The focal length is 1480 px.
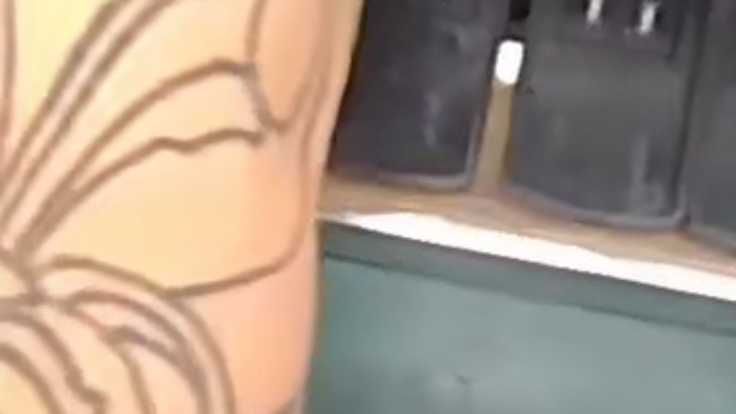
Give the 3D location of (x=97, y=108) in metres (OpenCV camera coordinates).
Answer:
(-0.029, -0.011, 0.166)

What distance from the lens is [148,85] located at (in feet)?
0.555

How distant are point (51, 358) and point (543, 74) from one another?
8.00 inches

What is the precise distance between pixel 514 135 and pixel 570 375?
8.0cm

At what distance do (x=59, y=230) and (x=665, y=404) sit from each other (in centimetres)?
25.4

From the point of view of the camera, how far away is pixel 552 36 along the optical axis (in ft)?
1.141

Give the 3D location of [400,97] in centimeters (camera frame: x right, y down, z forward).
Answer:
(0.8, -2.5, 34.5)

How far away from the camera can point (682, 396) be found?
0.385 meters

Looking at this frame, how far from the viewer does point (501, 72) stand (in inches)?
13.53

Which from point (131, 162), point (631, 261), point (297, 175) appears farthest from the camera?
point (631, 261)

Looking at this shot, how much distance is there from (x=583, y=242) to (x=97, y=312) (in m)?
0.187

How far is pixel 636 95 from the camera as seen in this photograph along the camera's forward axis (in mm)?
344

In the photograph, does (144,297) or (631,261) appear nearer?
(144,297)

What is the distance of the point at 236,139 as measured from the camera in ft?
0.584

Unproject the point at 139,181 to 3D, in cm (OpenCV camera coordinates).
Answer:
(-2.5, -0.3, 16.9)

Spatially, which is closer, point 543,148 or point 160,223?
point 160,223

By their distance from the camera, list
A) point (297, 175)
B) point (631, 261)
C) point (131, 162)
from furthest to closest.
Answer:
1. point (631, 261)
2. point (297, 175)
3. point (131, 162)

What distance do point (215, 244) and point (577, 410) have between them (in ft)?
0.762

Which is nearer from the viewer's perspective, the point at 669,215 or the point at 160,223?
the point at 160,223

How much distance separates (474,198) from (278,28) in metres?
0.160

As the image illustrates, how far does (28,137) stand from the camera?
0.163m

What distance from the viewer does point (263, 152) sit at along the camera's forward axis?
0.182 meters

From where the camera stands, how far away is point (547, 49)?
0.347 m
